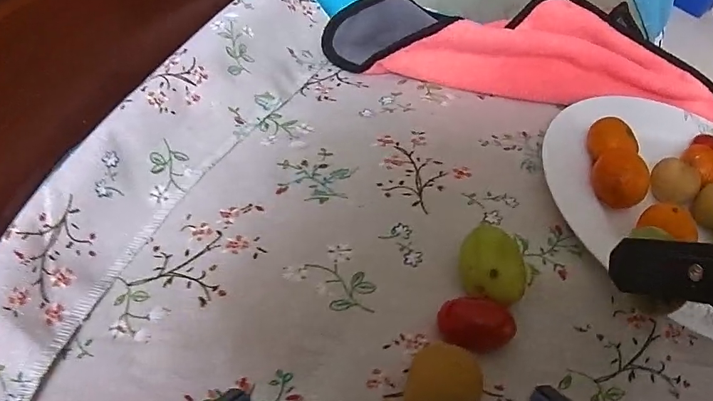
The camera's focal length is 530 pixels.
Which way, left or right, should the robot turn its wrist to bring the green fruit at 493,268 to the middle of the picture? Return JSON. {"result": "right"}
Would the centre of the photo get closer to the red tomato at 477,323 if the red tomato at 477,323 were nudged slightly leftward? Return JSON. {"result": "yes"}
